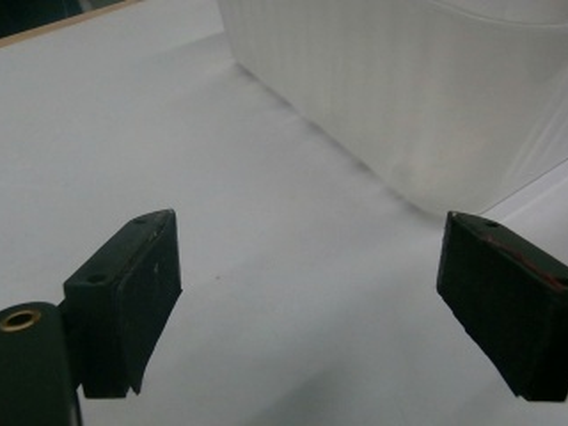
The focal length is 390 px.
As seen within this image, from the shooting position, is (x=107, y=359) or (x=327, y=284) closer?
(x=107, y=359)

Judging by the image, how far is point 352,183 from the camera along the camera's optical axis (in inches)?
7.89

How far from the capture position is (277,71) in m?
0.236

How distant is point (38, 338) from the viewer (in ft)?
0.199

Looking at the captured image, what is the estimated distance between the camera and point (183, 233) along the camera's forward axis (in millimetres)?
186

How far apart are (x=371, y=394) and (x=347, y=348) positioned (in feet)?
0.058

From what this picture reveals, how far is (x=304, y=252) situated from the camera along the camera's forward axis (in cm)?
17.4

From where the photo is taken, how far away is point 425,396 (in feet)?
0.432

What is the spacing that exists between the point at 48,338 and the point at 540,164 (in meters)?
0.190

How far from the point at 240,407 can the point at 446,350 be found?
7.7cm

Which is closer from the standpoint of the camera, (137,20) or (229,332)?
(229,332)

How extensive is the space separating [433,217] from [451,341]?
0.198 ft

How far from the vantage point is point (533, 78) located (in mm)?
114

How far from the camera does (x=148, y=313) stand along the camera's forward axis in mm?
80

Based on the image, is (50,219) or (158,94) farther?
(158,94)

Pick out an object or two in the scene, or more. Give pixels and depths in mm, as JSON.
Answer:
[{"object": "tray", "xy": [464, 87], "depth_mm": 126}]

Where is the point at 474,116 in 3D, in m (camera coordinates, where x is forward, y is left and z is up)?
(0.131, -0.064, 0.033)

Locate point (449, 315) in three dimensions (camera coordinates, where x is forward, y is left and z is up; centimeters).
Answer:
(15.1, -6.4, -4.0)
